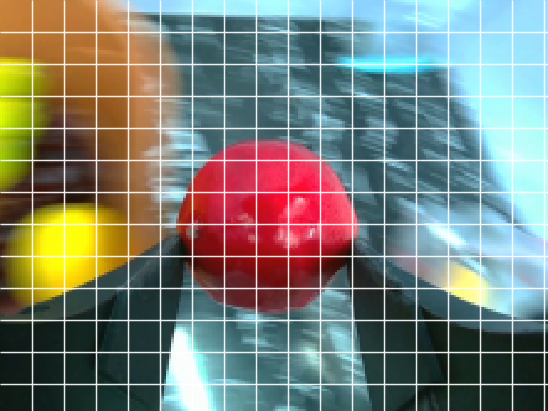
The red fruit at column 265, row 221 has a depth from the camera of 12.4 cm.
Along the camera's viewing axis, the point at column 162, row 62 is 43.6 cm out.
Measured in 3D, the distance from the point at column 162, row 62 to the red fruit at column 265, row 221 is 38.5 cm.
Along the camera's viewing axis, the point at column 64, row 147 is 29.7 cm out.
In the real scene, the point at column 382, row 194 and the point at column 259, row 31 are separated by 30.0 cm, point to point.
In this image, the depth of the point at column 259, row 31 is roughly 51.7 cm.
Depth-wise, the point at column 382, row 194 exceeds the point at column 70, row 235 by 29.6 cm.
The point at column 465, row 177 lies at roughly 62.7 cm from the camera.
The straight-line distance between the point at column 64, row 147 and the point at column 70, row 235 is 10.2 cm.
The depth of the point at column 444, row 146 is 62.6 cm.
